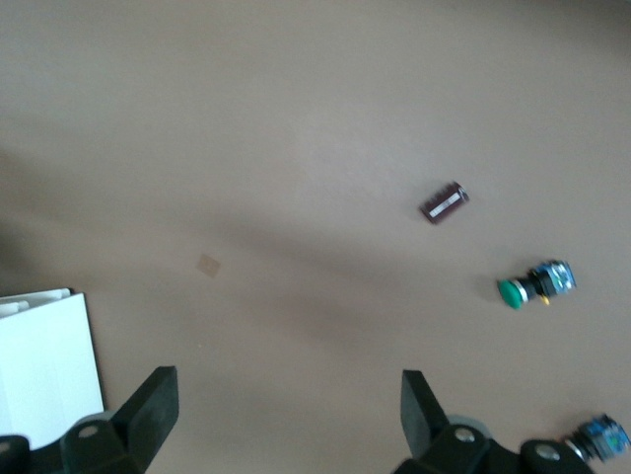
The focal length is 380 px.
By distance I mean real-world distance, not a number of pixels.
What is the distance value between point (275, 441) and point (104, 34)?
1.977 ft

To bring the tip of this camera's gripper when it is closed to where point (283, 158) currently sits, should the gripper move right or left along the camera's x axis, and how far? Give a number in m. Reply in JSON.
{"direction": "left", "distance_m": 0.034}

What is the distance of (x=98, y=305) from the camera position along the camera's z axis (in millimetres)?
542

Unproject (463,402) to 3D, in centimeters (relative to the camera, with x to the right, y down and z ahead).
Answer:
(19.6, 22.0, 51.0)

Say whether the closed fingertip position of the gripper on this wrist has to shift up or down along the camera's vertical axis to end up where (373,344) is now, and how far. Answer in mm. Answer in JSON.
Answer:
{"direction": "down", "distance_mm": 82}

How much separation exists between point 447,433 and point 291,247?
409 millimetres

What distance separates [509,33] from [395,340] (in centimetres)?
40.6

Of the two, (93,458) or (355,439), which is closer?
(93,458)

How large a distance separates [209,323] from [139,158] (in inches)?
9.60

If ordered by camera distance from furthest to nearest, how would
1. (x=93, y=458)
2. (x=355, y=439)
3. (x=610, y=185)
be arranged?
1. (x=355, y=439)
2. (x=610, y=185)
3. (x=93, y=458)

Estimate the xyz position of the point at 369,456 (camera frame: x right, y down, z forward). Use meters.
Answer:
(0.072, 0.305, 0.530)

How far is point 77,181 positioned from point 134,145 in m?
0.10

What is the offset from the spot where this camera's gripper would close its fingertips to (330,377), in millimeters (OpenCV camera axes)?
(28, 131, 359)

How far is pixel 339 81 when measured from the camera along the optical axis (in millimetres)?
478

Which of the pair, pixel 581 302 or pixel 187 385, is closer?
pixel 581 302

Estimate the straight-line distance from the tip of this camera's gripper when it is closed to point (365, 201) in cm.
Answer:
35.2

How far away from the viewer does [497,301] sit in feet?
1.61

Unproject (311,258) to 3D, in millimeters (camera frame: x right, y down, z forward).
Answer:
(-9, 26, 507)

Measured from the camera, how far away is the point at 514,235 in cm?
48.0

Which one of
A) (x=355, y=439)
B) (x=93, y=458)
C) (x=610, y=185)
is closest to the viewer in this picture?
(x=93, y=458)

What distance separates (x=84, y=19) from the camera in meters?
0.50

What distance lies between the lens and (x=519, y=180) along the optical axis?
47.2 centimetres

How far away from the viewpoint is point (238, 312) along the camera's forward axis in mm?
524

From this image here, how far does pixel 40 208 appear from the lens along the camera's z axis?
533 mm

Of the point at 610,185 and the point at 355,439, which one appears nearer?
the point at 610,185

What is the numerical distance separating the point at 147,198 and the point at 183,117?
0.12 metres

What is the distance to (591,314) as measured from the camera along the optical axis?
482 millimetres
